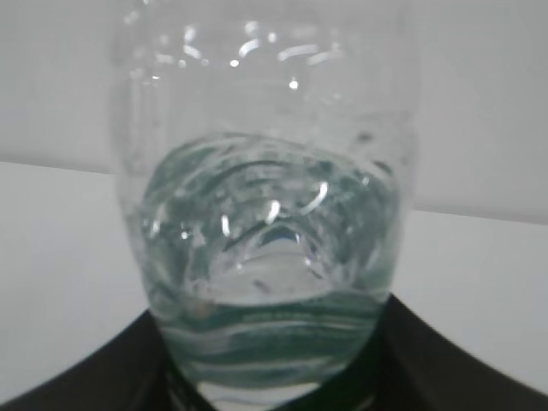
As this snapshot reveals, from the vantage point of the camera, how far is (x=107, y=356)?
0.074 metres

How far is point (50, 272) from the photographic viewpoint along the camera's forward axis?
0.390 m

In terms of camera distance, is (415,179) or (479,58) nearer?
(479,58)

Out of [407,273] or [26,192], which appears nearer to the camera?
[407,273]

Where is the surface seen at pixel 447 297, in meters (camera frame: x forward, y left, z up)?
(0.354, -0.143, -0.090)

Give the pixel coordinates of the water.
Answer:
[270,256]

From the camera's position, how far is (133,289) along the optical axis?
368mm

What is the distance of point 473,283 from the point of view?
1.207 feet

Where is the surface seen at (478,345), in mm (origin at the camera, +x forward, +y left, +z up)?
(309, -147, -113)

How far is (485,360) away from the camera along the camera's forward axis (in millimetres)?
297

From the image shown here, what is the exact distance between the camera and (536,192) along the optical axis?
454 mm

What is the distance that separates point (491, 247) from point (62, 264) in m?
0.413

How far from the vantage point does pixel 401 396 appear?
0.068 m

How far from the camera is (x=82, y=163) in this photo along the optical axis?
57.9cm

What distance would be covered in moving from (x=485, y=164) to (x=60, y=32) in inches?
19.47

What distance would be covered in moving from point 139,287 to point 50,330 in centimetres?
7.3

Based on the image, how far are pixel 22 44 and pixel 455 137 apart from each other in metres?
0.506

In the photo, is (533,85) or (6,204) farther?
(6,204)
